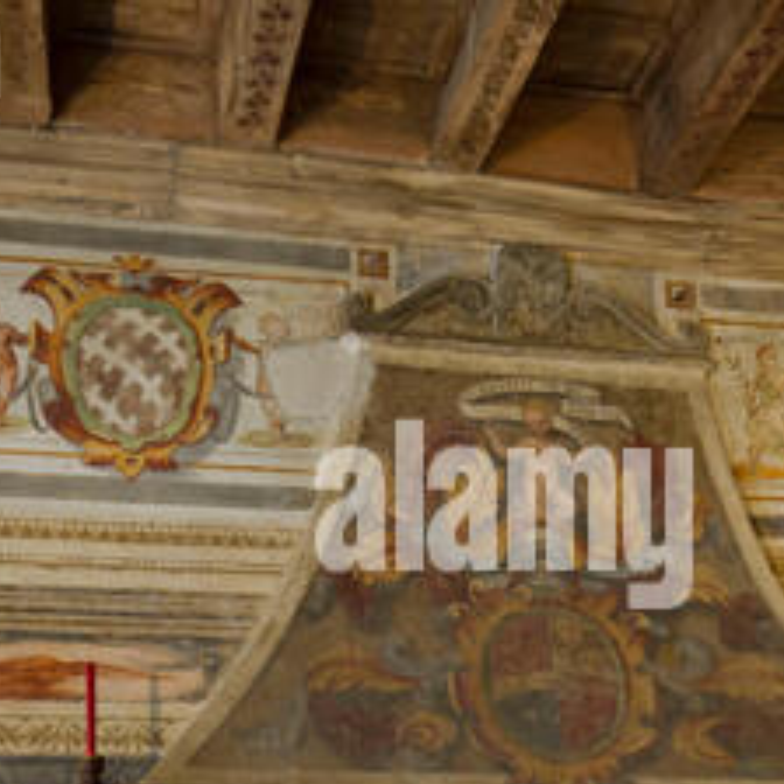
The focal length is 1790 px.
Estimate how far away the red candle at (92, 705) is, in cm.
434.8
